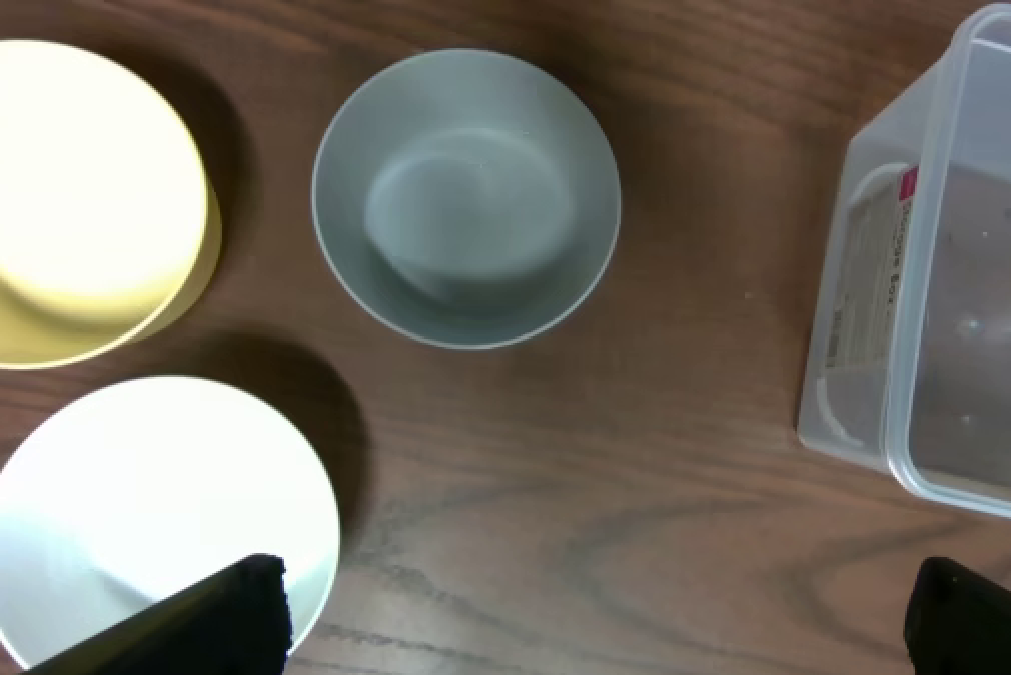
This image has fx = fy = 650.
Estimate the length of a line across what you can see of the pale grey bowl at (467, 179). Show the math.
Actual size ≈ 12.1 cm
Edge pixels: (313, 199), (619, 199)
Size in the image = 619 - 313 = 306 px
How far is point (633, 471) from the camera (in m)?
0.305
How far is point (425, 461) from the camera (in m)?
0.291
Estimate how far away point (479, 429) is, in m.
0.295
